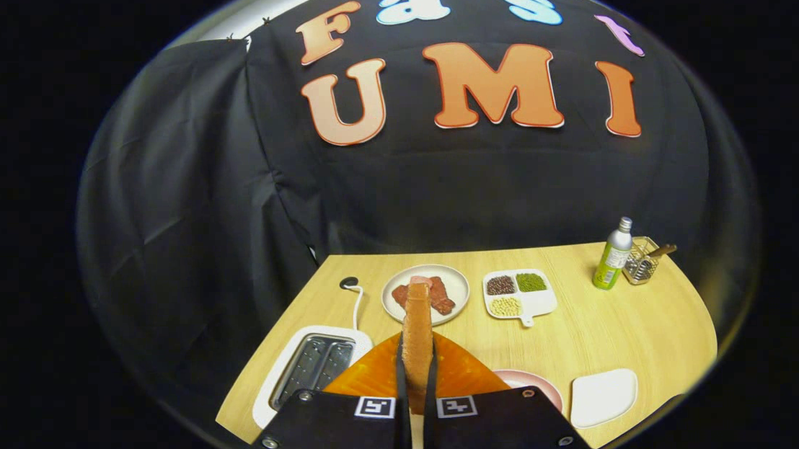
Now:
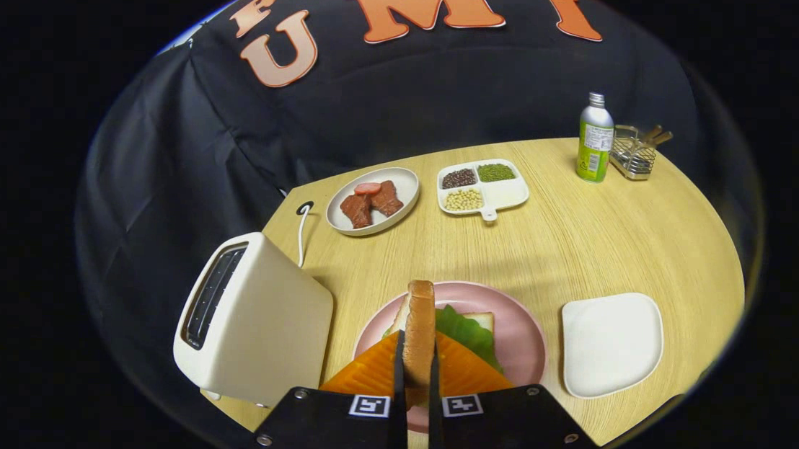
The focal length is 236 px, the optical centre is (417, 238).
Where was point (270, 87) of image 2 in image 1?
[326, 142]
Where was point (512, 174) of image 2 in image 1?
[544, 284]
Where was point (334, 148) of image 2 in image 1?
[375, 221]
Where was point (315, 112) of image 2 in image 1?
[366, 183]
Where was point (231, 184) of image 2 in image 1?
[264, 231]
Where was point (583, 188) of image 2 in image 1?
[595, 295]
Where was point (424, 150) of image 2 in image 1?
[465, 246]
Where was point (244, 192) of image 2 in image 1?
[274, 242]
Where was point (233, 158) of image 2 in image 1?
[270, 205]
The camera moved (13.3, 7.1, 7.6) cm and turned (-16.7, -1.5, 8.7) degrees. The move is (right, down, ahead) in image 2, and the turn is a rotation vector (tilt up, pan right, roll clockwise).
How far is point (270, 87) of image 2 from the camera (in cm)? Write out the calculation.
In image 1: (326, 142)
Lens distortion: too large to triangulate
Depth ≈ 53.3 cm
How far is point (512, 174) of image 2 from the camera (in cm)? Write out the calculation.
In image 1: (544, 284)
Lens distortion: too large to triangulate
Depth ≈ 42.4 cm
